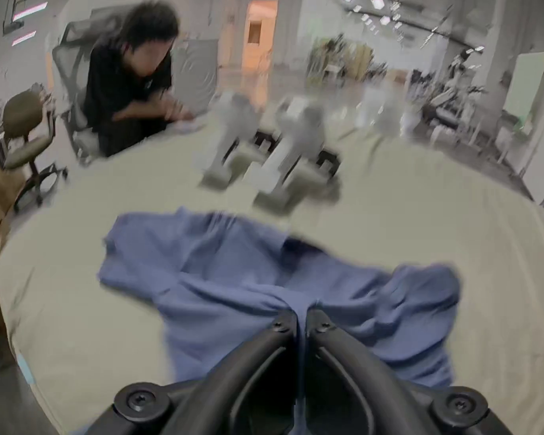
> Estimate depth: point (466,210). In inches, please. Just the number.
17.8
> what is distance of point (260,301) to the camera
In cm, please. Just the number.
22.9
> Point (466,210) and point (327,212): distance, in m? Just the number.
0.417
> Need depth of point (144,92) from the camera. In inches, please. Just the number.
28.2
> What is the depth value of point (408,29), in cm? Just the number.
381.1
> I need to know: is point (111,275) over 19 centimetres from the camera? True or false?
true
